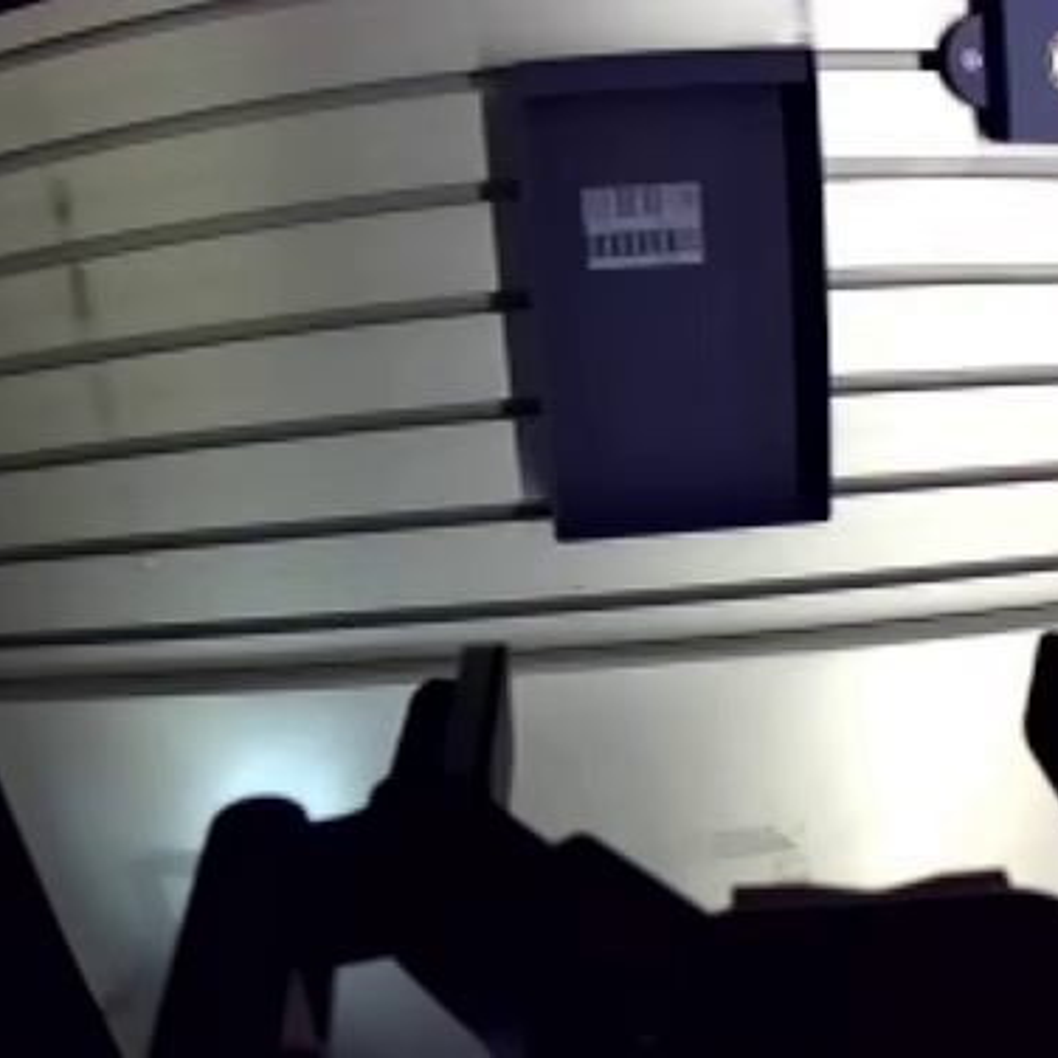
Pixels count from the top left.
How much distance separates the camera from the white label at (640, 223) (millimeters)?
452 mm
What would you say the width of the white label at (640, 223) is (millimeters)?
51 mm
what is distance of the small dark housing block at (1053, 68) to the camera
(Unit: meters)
0.407 m
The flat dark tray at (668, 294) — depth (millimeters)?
465 mm
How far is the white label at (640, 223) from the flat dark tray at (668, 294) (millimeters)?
34 mm
